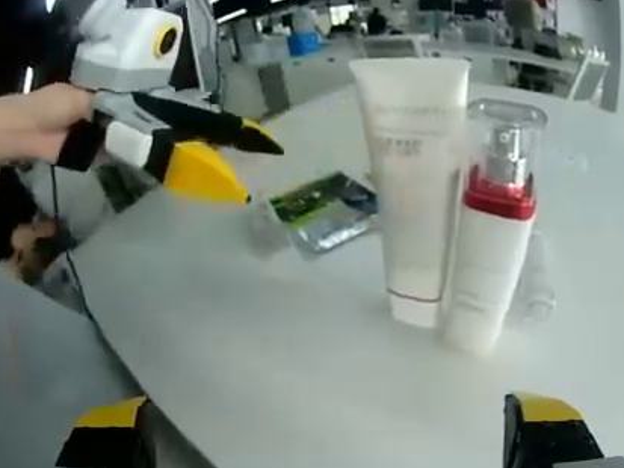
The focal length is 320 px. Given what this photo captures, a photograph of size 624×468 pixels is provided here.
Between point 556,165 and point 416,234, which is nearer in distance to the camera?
point 416,234

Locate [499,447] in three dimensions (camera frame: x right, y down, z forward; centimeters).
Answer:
(11.4, 12.8, 13.9)

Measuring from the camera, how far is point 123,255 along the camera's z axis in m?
0.423

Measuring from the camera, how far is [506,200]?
0.426 ft

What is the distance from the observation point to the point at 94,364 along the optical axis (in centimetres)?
26.3

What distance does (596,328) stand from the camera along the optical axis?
17.7cm

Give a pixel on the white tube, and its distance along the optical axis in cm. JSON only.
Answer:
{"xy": [410, 186], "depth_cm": 16.7}

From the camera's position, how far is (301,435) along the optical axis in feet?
0.588

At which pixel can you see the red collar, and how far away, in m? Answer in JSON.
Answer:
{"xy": [499, 198], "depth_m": 0.132}

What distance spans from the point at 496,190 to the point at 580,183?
1.217 ft

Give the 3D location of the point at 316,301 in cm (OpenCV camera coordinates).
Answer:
(0.4, 5.8, 27.6)

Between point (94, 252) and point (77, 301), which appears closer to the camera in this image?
point (77, 301)

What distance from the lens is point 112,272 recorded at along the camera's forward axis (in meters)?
0.394

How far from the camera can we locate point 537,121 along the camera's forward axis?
112 mm

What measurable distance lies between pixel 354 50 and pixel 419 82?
275.2 centimetres

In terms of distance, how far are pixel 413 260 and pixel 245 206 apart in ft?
1.006

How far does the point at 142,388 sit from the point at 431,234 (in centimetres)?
26.2

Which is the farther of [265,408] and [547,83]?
[547,83]

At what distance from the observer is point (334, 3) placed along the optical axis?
4.359 metres
